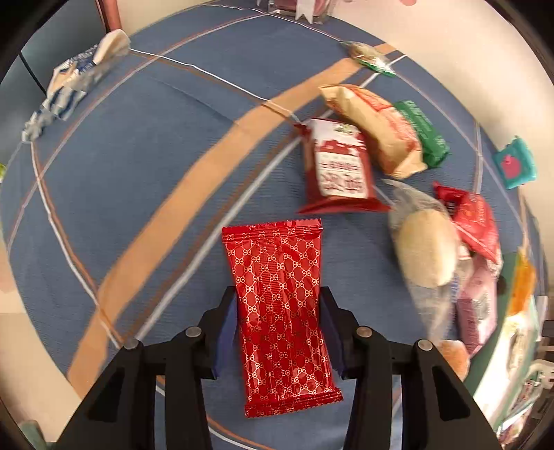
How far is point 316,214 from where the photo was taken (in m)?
0.133

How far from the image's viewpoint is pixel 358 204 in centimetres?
11.3

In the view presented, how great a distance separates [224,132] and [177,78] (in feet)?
0.346

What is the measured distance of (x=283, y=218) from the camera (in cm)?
13.0

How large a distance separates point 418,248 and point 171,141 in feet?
0.590

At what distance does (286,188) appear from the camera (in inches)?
5.31

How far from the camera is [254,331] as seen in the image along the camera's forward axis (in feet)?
0.334

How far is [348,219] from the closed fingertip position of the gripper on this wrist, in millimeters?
67

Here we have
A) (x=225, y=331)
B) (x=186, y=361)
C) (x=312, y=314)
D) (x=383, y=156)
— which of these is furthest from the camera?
(x=383, y=156)

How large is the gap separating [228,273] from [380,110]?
0.145 m

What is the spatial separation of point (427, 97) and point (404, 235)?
25.1 cm

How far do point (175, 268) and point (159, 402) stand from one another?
0.316ft

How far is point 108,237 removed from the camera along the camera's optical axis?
0.113m

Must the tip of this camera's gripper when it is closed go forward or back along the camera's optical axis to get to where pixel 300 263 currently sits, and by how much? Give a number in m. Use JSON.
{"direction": "back", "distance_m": 0.018}

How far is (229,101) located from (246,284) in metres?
0.144

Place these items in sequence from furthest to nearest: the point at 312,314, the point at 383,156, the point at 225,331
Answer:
the point at 383,156 > the point at 312,314 > the point at 225,331

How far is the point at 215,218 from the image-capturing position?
0.411 feet

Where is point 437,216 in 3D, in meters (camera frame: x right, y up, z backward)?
(0.093, 0.012, -0.096)

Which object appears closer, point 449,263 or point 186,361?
point 186,361

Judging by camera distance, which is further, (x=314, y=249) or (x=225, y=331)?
(x=314, y=249)

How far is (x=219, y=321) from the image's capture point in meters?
0.082

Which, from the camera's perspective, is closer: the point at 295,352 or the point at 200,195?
the point at 295,352

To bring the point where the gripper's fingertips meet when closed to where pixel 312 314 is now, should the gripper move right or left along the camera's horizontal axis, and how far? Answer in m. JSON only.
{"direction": "right", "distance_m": 0.019}

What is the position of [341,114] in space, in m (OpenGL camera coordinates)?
(0.048, 0.090, -0.132)

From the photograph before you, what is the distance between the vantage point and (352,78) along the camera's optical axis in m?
0.175

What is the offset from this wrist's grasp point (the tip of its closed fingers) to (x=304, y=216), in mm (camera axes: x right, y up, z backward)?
(18, 48, -2)

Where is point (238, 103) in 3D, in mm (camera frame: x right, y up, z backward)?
(-31, 110, -148)
